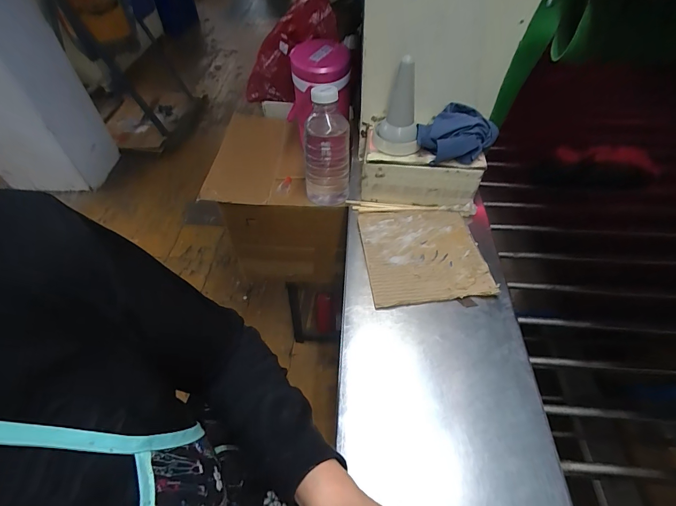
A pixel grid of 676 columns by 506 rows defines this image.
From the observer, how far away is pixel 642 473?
0.398 m

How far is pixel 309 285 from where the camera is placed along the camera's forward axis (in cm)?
102.5

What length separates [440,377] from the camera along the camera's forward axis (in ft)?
1.405

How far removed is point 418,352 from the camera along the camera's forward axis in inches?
17.74

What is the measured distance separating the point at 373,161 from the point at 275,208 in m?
0.279

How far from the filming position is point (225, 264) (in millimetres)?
1446

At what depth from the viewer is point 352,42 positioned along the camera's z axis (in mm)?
1061

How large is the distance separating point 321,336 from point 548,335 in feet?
2.437

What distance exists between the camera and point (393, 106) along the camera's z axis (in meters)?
0.596

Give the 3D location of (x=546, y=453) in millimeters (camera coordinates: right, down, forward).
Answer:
(222, 214, 374)

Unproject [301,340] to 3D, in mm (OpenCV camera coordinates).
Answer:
(-136, 327, 1316)

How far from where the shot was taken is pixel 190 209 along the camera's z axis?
1.831 metres

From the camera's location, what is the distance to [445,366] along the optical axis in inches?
17.21

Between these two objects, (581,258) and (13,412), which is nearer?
(13,412)

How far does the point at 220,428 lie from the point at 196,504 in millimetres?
82

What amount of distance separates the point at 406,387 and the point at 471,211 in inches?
13.10

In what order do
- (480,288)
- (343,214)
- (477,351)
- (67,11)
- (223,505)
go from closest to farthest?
(223,505) < (477,351) < (480,288) < (343,214) < (67,11)

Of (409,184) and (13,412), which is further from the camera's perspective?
(409,184)

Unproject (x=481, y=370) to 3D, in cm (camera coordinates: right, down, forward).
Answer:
(17.6, 14.4, 43.2)

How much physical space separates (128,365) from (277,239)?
0.671 metres

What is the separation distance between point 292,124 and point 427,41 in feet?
1.047

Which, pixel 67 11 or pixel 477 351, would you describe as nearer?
pixel 477 351

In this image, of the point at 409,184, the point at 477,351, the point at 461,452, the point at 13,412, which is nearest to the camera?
the point at 13,412
